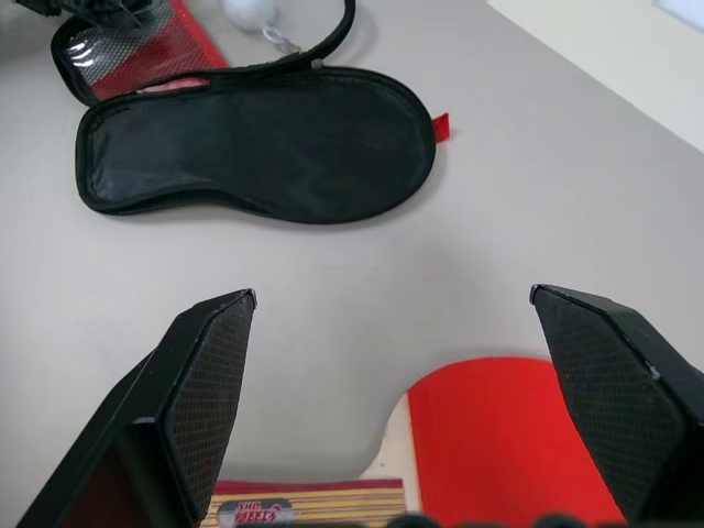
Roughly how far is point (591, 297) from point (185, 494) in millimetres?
82

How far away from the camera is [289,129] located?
311 mm

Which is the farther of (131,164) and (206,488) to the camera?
(131,164)

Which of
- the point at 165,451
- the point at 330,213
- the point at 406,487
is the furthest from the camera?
the point at 330,213

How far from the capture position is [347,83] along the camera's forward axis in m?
0.334

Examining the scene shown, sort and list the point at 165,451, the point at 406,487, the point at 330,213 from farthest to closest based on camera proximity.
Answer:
1. the point at 330,213
2. the point at 406,487
3. the point at 165,451

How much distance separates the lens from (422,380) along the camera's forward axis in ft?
0.737

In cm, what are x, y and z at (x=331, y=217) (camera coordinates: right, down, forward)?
(-0.9, -3.0, 28.1)

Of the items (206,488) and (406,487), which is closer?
(206,488)

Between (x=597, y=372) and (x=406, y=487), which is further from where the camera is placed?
(x=406, y=487)

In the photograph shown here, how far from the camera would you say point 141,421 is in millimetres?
58

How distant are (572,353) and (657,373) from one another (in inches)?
0.93

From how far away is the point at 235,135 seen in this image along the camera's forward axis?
11.92 inches

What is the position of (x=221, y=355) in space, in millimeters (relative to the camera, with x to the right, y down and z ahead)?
(-23, 17, 81)

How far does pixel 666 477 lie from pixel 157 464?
0.239ft

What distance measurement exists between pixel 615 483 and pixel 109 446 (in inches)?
3.14

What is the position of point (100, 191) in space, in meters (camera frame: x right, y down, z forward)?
(-0.159, -0.046, 0.278)

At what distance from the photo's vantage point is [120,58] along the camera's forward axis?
0.335 metres

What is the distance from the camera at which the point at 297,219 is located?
27.9 cm

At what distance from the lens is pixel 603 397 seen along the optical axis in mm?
76

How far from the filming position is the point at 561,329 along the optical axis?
9.2 centimetres

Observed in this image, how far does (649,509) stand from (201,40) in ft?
1.304

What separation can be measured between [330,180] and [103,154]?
0.153 m
